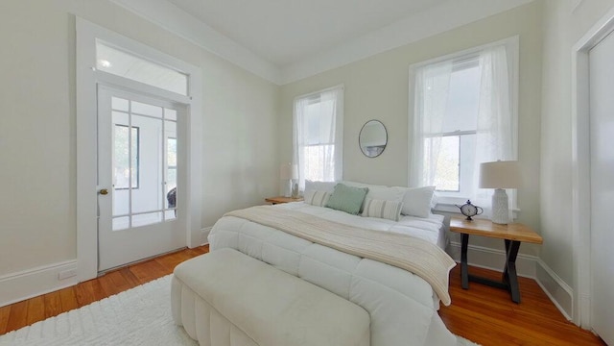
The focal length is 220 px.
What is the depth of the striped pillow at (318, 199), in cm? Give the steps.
Edges: (303, 196), (328, 199)
True size ≈ 33.3 cm
Size in the image = √((328 − 303)² + (199 − 196)²) = 25 px
Depth = focal length × true size / size in the image = 220 × 33.3 / 25 = 293.0 cm
